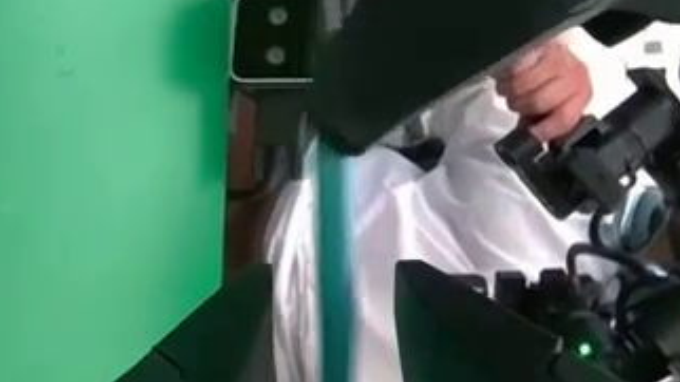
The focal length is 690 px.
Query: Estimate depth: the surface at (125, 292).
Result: I'd estimate 0.238 metres.
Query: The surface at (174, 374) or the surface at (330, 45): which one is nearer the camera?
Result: The surface at (174, 374).
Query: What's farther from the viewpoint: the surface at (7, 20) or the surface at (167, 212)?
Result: That's the surface at (167, 212).
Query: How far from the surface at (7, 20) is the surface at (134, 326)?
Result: Roughly 0.117 metres in a straight line.
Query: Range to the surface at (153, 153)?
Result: Around 0.251 metres.
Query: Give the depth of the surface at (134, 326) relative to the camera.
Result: 0.243 metres or so.
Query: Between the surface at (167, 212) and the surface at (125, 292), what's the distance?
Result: They're about 0.038 metres apart.
